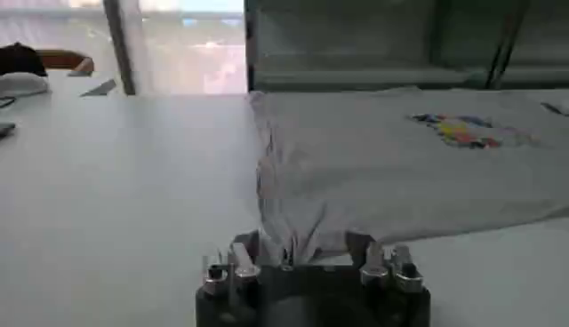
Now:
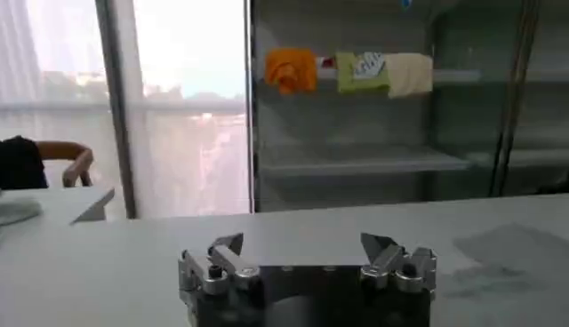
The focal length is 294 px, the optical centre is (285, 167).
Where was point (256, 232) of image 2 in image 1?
[241, 104]
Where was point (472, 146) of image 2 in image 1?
[471, 58]
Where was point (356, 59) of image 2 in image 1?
out of view
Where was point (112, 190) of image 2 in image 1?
[112, 79]
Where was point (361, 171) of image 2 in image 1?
[355, 80]
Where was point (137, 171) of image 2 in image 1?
[138, 84]
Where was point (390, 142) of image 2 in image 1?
[391, 57]
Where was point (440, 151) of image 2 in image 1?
[439, 65]
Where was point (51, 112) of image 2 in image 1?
[44, 18]
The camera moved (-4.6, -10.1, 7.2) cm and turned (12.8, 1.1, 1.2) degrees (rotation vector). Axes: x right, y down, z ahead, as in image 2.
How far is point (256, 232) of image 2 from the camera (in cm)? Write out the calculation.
Same point in image 1: (241, 104)
Lens distortion: small
Without the rotation = (241, 104) rotated by (-12.8, -1.1, -1.2) degrees = (236, 171)
Shift in y = 171 - 232 = -61 px
Pixels from centre = 171 - 167 = 4 px
Depth = (focal length * move down - pixels from centre * move ahead) / shift = (294 * (-10.1) - 4 * 7.2) / (-61) = (-2969.4 - 28.8) / (-61) = -2998.2 / (-61) = 49.2 cm
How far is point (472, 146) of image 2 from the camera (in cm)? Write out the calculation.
Same point in image 1: (471, 58)
Lens distortion: small
Without the rotation = (471, 58) rotated by (-12.8, -1.1, -1.2) degrees = (452, 125)
Shift in y = 125 - 146 = -21 px
Pixels from centre = 125 - 167 = -42 px
Depth = (focal length * move down - pixels from centre * move ahead) / shift = (294 * (-10.1) - (-42) * 7.2) / (-21) = (-2969.4 - (-302.4)) / (-21) = -2667 / (-21) = 127.0 cm
